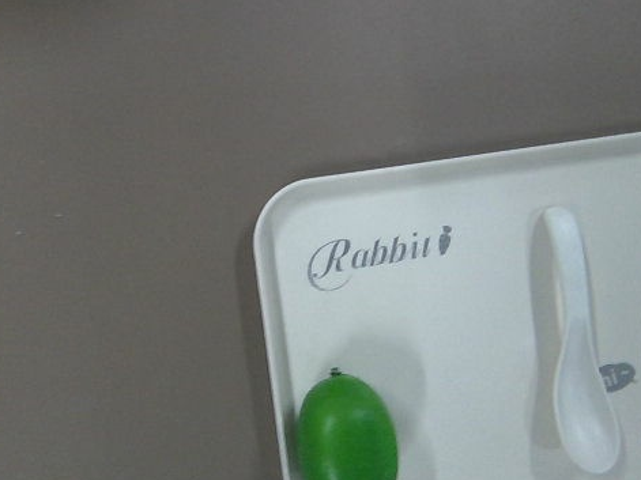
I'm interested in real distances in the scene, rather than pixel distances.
Work out how far point (168, 306) is from point (560, 151).
roughly 24.8 cm
Does the camera see point (560, 151) from a shorter distance than point (2, 430)?
no
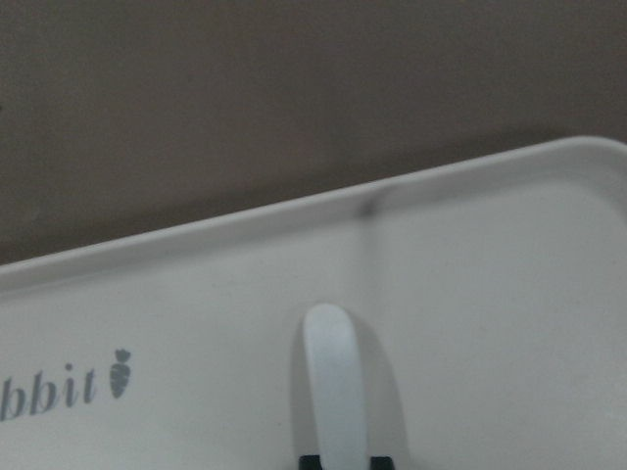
Work out how far point (400, 24) is from point (451, 225).
roughly 7.2 cm
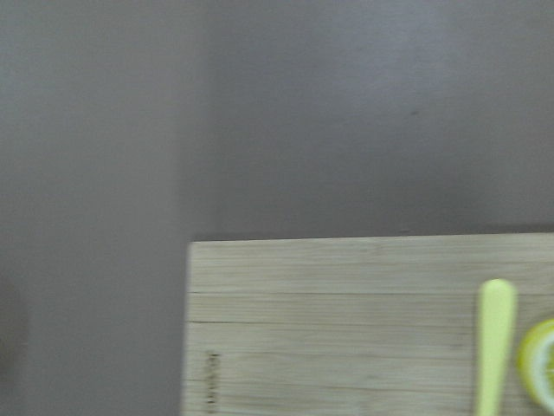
Work out how far point (344, 39) is from point (249, 295).
roughly 22.8 cm
